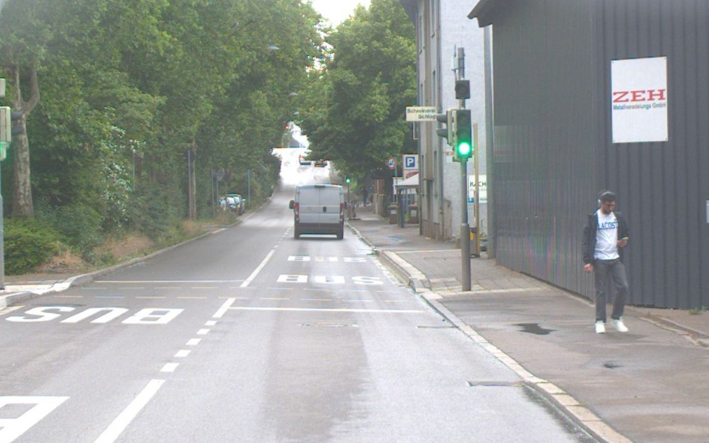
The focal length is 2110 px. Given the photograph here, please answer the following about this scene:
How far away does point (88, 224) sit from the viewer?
156 feet

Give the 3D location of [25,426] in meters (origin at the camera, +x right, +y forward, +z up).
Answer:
(-2.30, 14.68, -1.42)

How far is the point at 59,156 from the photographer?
160 ft

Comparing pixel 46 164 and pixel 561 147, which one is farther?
pixel 46 164

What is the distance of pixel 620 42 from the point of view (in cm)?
3125

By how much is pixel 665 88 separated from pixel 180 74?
39.4m

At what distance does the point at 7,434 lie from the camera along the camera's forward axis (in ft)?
46.5

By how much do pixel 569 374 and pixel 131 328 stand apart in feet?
26.2

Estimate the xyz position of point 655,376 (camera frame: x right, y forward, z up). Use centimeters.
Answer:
(281, 1965, -143)

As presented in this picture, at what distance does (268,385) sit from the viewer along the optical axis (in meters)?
18.4

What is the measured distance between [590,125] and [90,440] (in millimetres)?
21063

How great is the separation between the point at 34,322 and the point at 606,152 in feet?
32.4

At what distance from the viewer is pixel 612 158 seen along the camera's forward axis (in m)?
31.5

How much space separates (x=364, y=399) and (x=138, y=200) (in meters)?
38.5

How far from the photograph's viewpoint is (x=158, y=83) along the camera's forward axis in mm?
68146

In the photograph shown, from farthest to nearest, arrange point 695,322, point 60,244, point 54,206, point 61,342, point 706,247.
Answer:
point 54,206
point 60,244
point 706,247
point 695,322
point 61,342

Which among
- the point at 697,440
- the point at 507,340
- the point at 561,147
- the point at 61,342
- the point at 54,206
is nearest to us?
the point at 697,440

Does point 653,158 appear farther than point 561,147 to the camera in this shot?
No

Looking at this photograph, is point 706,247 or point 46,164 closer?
point 706,247

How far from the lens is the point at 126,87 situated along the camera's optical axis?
5892 cm

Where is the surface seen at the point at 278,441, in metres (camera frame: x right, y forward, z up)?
(-0.51, 14.07, -1.46)

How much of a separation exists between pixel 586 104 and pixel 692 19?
449 centimetres

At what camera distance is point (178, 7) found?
181 feet
